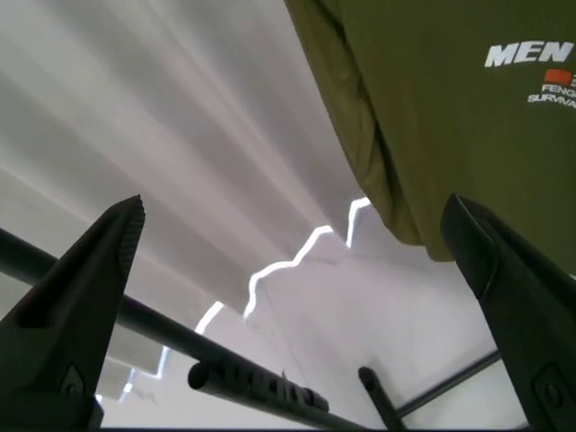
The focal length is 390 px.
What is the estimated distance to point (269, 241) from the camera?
1223 mm

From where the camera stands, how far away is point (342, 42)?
0.337 meters

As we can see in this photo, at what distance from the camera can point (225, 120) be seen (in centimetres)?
91.0

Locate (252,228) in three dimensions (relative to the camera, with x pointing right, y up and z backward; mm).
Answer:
(-108, -39, -1162)

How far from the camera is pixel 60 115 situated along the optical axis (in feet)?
2.449

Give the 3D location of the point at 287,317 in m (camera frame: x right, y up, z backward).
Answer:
(-0.004, -0.320, -1.222)

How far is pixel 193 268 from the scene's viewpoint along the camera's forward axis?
3.690ft

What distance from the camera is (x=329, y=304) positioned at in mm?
1178

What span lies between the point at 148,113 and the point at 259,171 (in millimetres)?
333

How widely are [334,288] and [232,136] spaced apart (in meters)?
0.562

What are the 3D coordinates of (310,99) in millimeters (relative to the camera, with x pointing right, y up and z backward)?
(52, 283, -946)

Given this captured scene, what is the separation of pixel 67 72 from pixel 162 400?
1.052m

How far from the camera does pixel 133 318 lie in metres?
0.295

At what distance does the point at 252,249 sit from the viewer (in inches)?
48.25

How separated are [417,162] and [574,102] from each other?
148 millimetres

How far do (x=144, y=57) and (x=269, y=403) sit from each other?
26.26 inches

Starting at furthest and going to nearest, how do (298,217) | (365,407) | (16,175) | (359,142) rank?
(298,217) → (365,407) → (16,175) → (359,142)

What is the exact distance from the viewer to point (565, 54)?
279 millimetres

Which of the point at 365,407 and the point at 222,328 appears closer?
the point at 365,407

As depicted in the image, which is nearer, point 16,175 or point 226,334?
point 16,175

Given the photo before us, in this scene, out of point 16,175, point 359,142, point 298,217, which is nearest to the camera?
point 359,142

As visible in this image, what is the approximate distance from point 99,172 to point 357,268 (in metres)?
0.773

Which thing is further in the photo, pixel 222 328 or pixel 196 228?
pixel 222 328
